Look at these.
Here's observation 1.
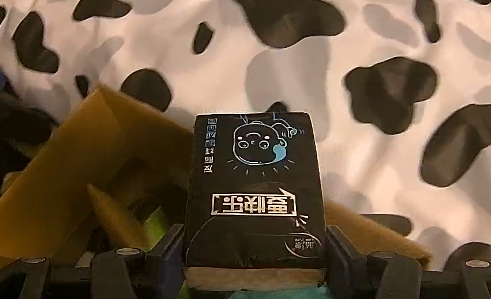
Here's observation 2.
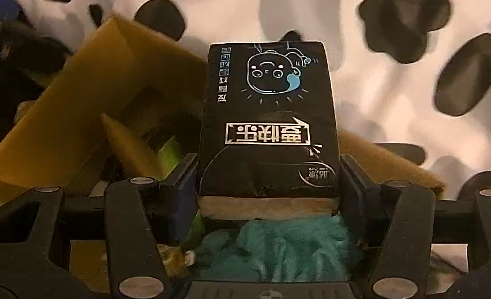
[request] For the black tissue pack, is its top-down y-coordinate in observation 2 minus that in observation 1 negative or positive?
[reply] negative
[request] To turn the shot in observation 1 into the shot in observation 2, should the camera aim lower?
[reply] yes
